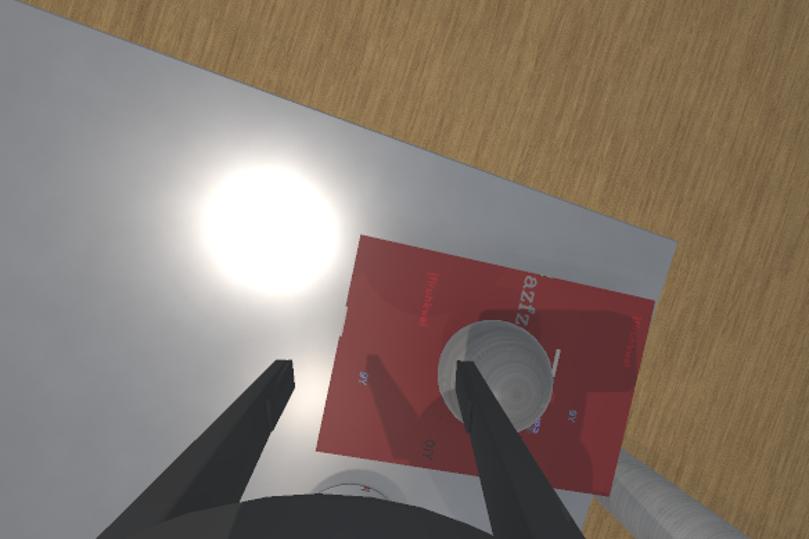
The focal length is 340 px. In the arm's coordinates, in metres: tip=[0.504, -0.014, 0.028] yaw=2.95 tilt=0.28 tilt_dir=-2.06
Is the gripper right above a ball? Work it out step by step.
Ball: pixel (502, 367)
Spot straight below the gripper: (373, 332)
Error right in the image ~ 0.064 m
Error up in the image ~ -0.007 m
Image right, in the arm's axes = (cos(yaw), sin(yaw)) = (cos(2.95), sin(2.95)) = (-0.982, 0.190)
Image up, in the arm's axes = (-sin(yaw), cos(yaw)) = (-0.190, -0.982)
Move = error right * image right + error up * image up = 0.064 * (-0.982, 0.190) + (-0.007) * (-0.190, -0.982) = (-0.062, 0.019) m
Goal = tip + move = (0.504, -0.014) + (-0.062, 0.019) = (0.442, 0.005) m
Distance to move = sqrt((-0.062)**2 + 0.019**2) = 0.065 m
Lined up (within 0.02 m)? 0.065 >= 0.02, so no
